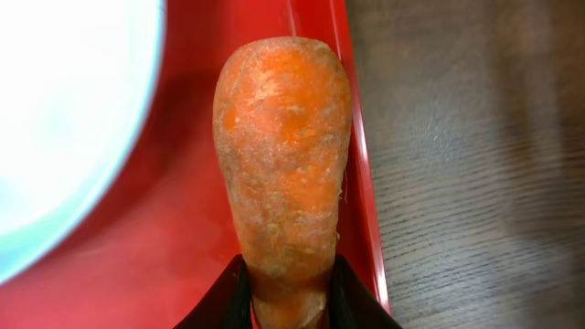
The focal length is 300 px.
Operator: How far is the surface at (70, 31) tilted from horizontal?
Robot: around 4°
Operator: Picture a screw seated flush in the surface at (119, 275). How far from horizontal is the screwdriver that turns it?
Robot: around 90°
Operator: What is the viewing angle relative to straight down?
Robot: around 10°
